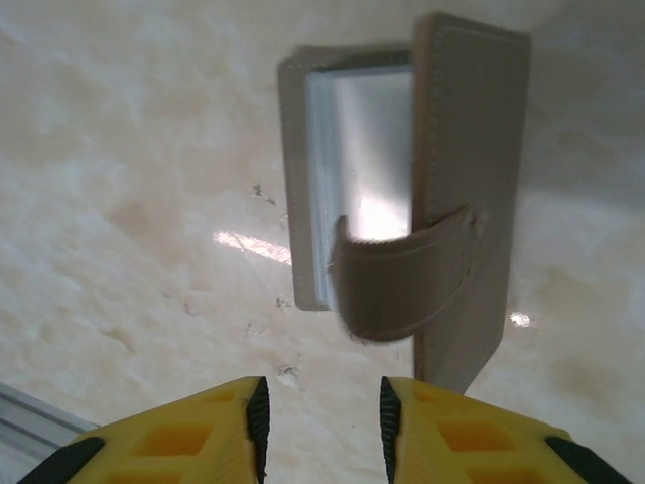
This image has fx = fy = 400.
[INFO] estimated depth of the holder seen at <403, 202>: 15.7cm.
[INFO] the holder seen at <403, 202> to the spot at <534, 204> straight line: 4.7cm.
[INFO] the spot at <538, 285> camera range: 15.2cm.
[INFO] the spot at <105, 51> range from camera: 17.6cm.
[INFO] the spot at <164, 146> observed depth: 18.3cm.
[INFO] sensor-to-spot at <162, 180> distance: 18.9cm.
